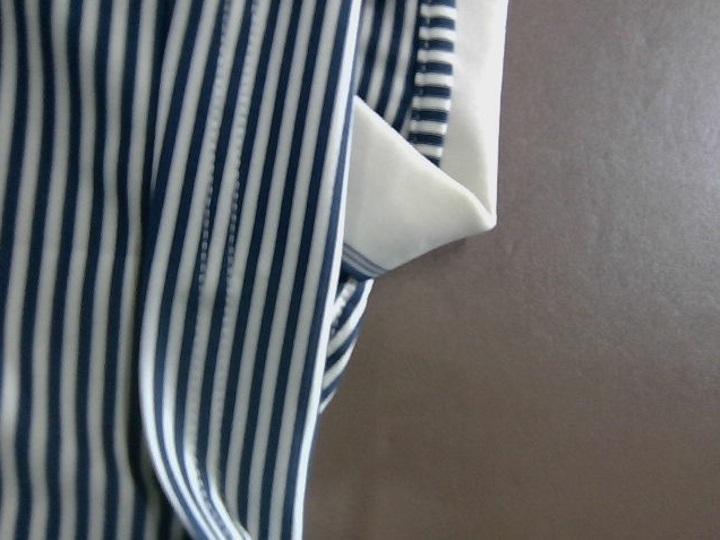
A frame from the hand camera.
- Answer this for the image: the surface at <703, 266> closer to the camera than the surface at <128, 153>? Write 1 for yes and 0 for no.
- 0
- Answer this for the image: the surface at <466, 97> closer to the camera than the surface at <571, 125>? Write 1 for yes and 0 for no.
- 1
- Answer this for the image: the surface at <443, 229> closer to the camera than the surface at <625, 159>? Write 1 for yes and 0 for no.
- 1
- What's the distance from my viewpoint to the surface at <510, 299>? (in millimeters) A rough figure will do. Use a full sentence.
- By my estimate, the surface at <510, 299> is 173 mm from the camera.
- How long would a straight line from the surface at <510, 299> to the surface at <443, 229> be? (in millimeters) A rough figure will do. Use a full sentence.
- Measured point to point, the surface at <510, 299> and the surface at <443, 229> are 42 mm apart.
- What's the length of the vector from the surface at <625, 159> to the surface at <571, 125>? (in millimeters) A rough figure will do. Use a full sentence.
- The segment joining the surface at <625, 159> and the surface at <571, 125> has a length of 26 mm.
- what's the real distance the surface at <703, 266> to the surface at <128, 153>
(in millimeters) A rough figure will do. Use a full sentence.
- The actual distance between the surface at <703, 266> and the surface at <128, 153> is close to 206 mm.
